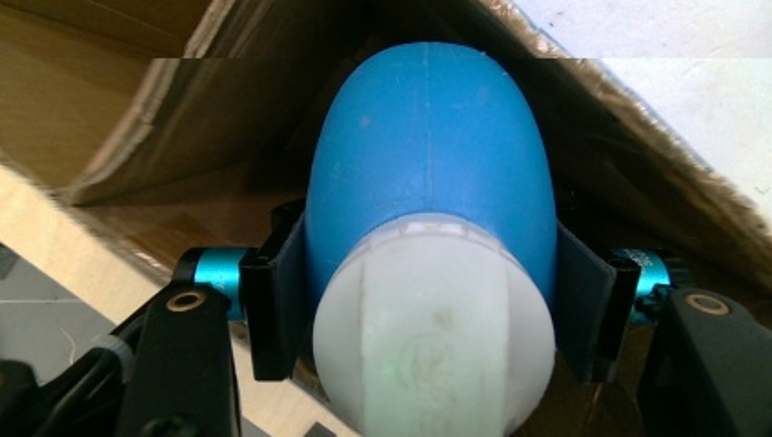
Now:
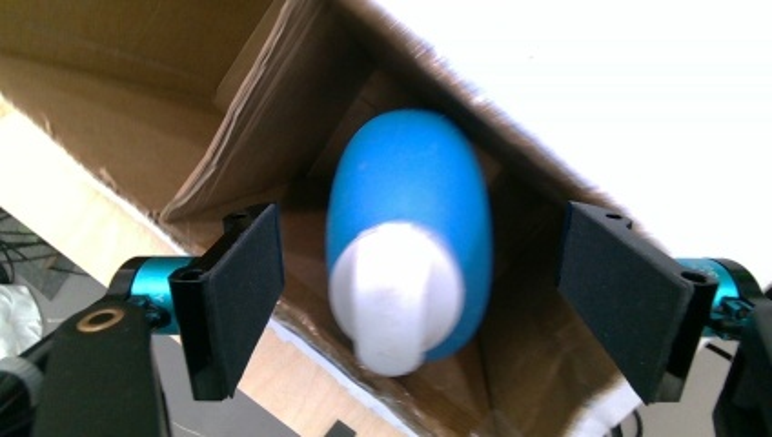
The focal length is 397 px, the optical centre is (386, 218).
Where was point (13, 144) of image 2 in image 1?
out of view
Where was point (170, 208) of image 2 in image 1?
[82, 185]
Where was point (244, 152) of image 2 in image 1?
[199, 108]
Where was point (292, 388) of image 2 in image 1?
[265, 389]
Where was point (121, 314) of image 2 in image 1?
on the gripper
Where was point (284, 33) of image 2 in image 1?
out of view
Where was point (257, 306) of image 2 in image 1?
on the gripper
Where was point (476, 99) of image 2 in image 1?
[547, 34]
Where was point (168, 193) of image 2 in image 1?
[89, 165]
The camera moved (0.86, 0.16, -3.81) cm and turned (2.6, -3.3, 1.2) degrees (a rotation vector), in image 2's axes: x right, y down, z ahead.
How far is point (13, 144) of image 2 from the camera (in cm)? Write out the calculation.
Match in image 1: out of view, so can't triangulate
Depth by eye ≈ 34.7 cm
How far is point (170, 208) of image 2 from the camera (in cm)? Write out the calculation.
Match in image 1: (82, 185)
Lens distortion: small
Corrected for the turn = (82, 185) rotated by (-2.6, 3.3, -1.2) degrees = (117, 210)
Parallax in x = 117 − 170 = -53 px
Pixels from centre = 117 − 386 = -269 px
Depth = (focal length × move right − pixels from centre × move ahead) ÷ parallax = (397 × 0.86 − (-269) × (-3.81)) ÷ (-53) = (341.42 − 1024.89) ÷ (-53) = -683.47 ÷ (-53) = 12.9 cm
